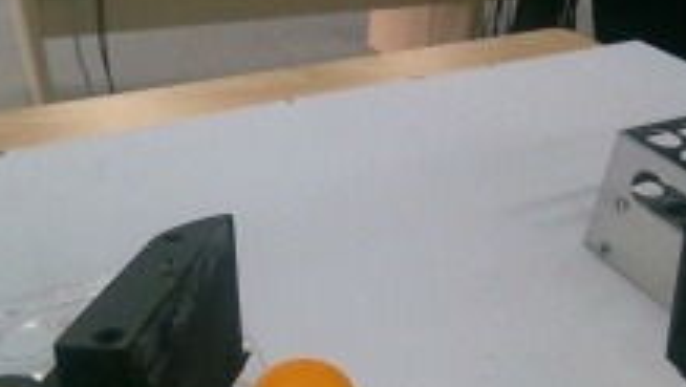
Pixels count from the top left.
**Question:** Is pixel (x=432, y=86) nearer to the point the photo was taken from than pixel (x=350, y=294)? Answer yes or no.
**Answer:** no

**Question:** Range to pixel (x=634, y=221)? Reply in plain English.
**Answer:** The scene depth at pixel (x=634, y=221) is 353 mm.

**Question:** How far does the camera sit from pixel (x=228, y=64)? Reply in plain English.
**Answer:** From where the picture was taken, pixel (x=228, y=64) is about 2256 mm away.

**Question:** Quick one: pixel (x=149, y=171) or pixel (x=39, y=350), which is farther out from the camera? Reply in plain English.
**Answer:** Between pixel (x=149, y=171) and pixel (x=39, y=350), the one that lies farther from the camera is pixel (x=149, y=171).

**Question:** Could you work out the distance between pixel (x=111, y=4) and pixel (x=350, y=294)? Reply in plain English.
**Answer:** Pixel (x=350, y=294) lies at a distance from pixel (x=111, y=4) of about 1392 mm.

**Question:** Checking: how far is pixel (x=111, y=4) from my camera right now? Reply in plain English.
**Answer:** The distance from the camera to pixel (x=111, y=4) is 1559 mm.

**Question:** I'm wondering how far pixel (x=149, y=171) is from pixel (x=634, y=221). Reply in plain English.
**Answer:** Measured in 3D, the distance from pixel (x=634, y=221) to pixel (x=149, y=171) is 286 mm.

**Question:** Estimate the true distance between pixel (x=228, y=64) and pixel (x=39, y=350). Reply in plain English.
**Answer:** The Euclidean distance from pixel (x=228, y=64) to pixel (x=39, y=350) measures 2115 mm.

